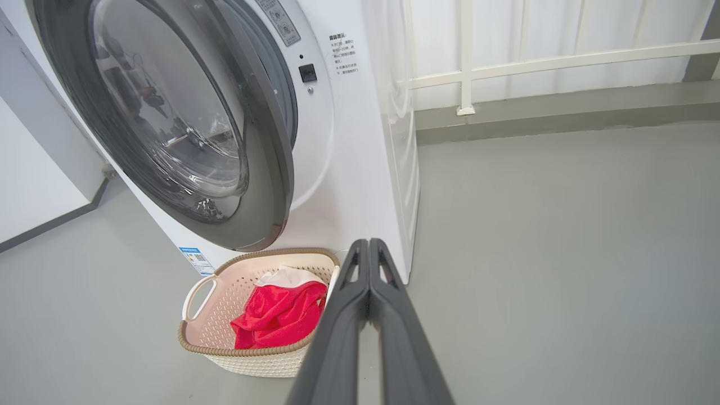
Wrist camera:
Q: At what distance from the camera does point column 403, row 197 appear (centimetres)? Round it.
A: 60 centimetres
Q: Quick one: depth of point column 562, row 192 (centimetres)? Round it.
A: 83 centimetres
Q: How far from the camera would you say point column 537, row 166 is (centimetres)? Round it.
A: 96 centimetres
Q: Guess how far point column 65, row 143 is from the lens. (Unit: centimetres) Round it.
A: 169 centimetres
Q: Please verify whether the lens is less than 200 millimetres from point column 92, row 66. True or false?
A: false
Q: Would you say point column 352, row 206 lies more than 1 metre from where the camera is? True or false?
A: false
